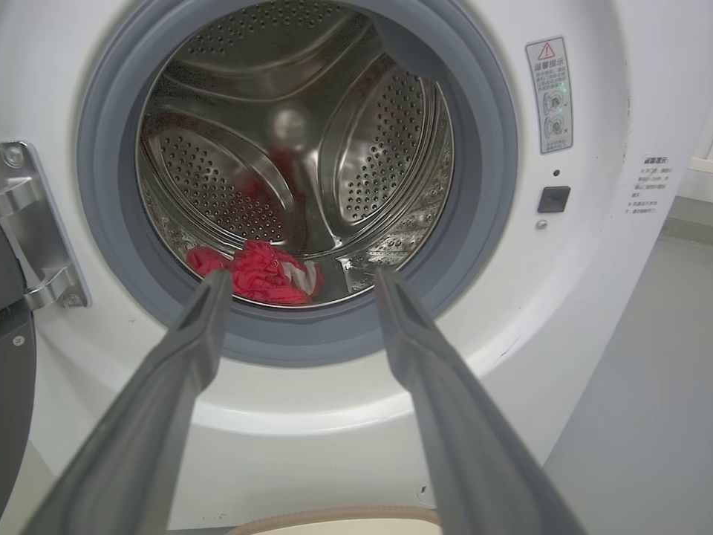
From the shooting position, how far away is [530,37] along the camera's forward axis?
0.837ft

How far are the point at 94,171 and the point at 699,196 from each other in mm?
1994

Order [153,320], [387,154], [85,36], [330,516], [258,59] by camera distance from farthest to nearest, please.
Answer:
1. [387,154]
2. [258,59]
3. [330,516]
4. [153,320]
5. [85,36]

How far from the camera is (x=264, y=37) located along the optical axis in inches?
21.00

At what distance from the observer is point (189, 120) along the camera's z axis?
582 millimetres

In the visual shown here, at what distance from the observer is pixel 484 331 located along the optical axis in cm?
39.4

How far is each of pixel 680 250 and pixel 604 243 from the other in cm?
124.0

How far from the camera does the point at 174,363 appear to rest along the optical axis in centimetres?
7.4

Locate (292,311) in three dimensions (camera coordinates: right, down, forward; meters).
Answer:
(-0.078, 0.054, 0.439)

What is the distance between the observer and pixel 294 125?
0.612 metres

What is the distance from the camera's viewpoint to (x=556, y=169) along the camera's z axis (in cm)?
31.1

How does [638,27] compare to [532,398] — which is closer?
[638,27]

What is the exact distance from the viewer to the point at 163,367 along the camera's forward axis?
73mm

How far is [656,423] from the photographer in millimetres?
710

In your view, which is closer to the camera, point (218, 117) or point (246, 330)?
point (246, 330)

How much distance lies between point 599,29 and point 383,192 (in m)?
0.477

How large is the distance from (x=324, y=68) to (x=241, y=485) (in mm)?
610

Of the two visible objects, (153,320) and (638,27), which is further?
(153,320)

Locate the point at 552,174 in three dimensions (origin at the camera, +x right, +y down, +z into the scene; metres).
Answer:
(0.158, -0.076, 0.314)

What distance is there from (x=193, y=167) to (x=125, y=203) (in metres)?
0.396

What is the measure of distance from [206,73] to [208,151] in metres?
0.129

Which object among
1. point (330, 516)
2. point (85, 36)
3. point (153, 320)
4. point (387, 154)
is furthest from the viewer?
point (387, 154)

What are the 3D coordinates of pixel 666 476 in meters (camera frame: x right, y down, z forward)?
(0.492, 0.333, 0.626)
